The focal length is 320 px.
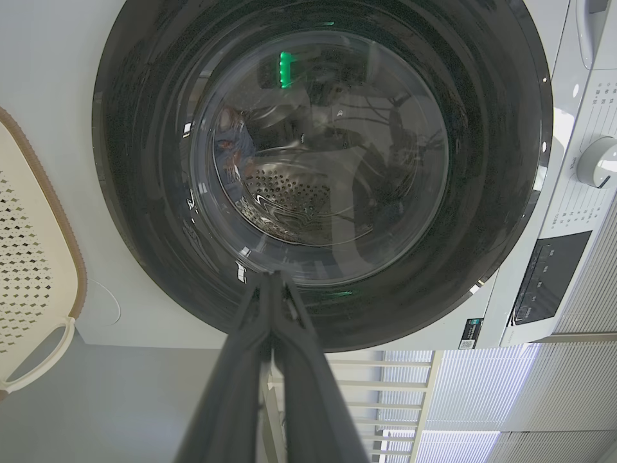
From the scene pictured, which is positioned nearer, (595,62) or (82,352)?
(595,62)

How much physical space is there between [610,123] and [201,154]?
0.434m

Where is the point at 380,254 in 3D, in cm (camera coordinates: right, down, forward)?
(8.7, 2.9, 39.9)

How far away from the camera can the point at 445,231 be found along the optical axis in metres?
0.366

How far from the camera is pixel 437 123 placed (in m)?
0.330

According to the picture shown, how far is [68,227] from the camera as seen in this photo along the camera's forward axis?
1.214ft

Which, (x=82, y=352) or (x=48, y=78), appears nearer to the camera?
(x=48, y=78)

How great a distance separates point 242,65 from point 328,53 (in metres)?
0.088

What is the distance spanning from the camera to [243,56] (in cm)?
30.4

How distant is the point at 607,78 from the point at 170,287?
1.689ft

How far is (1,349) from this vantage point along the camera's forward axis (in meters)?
0.310

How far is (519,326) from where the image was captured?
17.93 inches

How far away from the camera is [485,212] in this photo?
0.339m

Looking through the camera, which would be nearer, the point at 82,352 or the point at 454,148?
the point at 454,148

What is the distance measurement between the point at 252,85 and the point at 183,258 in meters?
0.216

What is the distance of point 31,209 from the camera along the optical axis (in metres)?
0.348

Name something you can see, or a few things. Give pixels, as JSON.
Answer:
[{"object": "control dial", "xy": [606, 160]}]

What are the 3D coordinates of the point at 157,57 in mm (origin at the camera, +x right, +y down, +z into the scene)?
(-139, -160, 270)
